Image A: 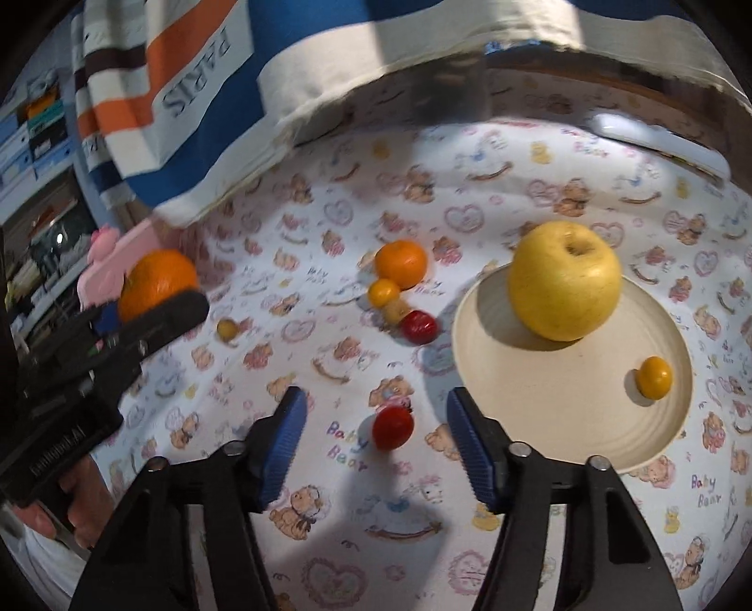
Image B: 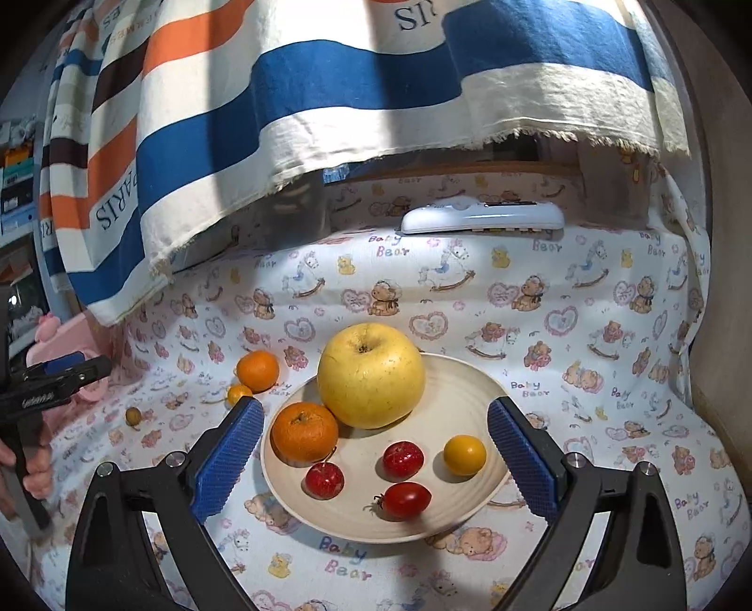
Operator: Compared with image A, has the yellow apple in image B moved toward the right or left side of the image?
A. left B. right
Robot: A. left
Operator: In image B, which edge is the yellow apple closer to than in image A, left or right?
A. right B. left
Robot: B. left
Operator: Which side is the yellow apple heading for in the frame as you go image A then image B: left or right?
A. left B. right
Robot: A. left
